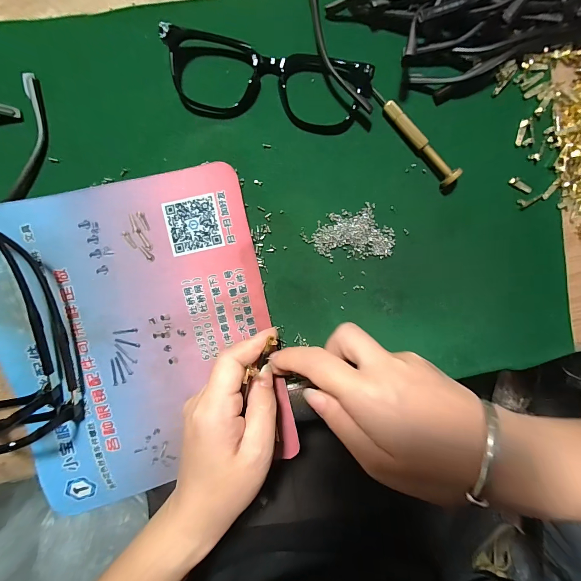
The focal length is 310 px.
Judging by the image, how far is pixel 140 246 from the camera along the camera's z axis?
0.227 m

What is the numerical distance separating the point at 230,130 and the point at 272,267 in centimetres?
10.4

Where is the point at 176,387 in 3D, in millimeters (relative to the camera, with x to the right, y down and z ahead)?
(-88, 75, 239)

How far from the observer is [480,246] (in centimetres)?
24.8

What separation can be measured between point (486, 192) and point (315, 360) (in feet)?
0.630

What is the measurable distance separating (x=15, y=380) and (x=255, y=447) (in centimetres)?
18.9

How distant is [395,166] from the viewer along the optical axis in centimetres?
23.5

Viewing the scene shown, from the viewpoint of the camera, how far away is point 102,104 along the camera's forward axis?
0.721ft

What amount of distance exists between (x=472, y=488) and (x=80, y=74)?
0.343 metres

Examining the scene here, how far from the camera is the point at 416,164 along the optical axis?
23.5cm

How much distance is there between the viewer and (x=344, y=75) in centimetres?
21.9

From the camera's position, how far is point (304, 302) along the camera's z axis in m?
0.242

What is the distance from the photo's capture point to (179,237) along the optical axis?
0.226 metres

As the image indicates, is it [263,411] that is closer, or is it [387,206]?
[263,411]

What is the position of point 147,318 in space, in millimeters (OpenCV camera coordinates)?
(-107, 21, 232)

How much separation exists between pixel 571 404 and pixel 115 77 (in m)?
1.451

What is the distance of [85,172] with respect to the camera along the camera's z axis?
0.222 m

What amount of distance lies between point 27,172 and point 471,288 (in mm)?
341

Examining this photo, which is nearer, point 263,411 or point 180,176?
point 263,411

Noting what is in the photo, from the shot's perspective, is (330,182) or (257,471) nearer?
(257,471)

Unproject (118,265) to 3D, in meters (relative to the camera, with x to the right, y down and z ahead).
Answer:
(-0.126, -0.018, 0.227)
